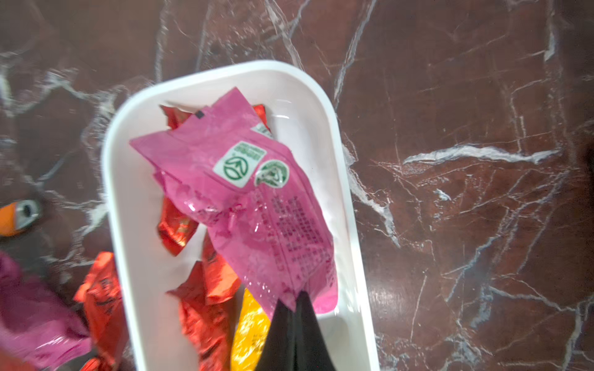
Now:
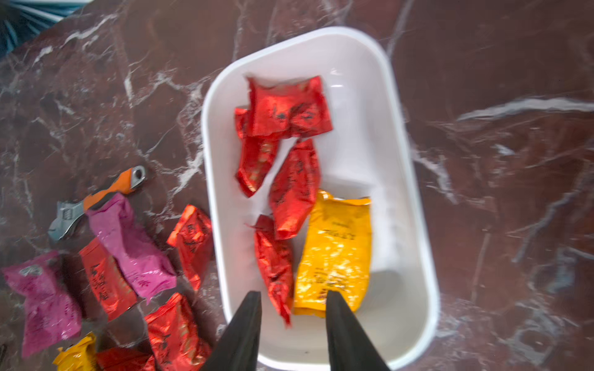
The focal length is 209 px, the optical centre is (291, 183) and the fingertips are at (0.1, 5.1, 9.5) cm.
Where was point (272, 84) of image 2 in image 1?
[203, 112]
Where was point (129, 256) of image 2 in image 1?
[12, 332]
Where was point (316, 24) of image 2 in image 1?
[259, 36]
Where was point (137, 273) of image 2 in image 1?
[28, 348]
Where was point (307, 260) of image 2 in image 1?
[244, 327]
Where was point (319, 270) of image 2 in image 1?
[257, 338]
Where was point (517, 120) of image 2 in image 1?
[455, 166]
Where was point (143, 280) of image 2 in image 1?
[41, 353]
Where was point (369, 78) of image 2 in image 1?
[315, 114]
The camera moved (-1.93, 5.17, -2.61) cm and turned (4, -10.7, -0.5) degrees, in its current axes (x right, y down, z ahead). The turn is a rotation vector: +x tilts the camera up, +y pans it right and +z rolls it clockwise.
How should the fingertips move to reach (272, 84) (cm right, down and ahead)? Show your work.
In image 1: (203, 112)
Lens distortion: small
Corrected for the turn = (203, 112) rotated by (-4, 10.7, 0.5) degrees = (248, 131)
Disparity in y = 131 - 84 = 47 px
Pixels from centre = 131 - 183 = -52 px
Depth = (focal length * move down - pixels from centre * move ahead) / disparity = (209 * 5.17 - (-52) * (-2.61)) / 47 = (1080.53 - 135.72) / 47 = 944.81 / 47 = 20.1 cm
Right of the camera ~ -1.9 cm
Down from the camera ~ -8.8 cm
Offset = (right, down, depth) - fingertips = (-1.9, -8.8, 20.1) - (0.1, 5.1, 9.5) = (-2.0, -13.9, 10.6) cm
Would closing now pinch that exact spot? no
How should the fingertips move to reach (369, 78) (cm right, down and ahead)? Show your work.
In image 1: (315, 114)
Lens distortion: small
Corrected for the turn = (315, 114) rotated by (-4, 10.7, 0.5) degrees = (356, 128)
Disparity in y = 128 - 78 = 50 px
Pixels from centre = 128 - 183 = -55 px
Depth = (focal length * move down - pixels from centre * move ahead) / disparity = (209 * 5.17 - (-55) * (-2.61)) / 50 = (1080.53 - 143.55) / 50 = 936.98 / 50 = 18.7 cm
Right of the camera ~ 7.0 cm
Down from the camera ~ -8.8 cm
Offset = (right, down, depth) - fingertips = (7.0, -8.8, 18.7) - (0.1, 5.1, 9.5) = (6.9, -13.9, 9.2) cm
Would closing now pinch that exact spot? no
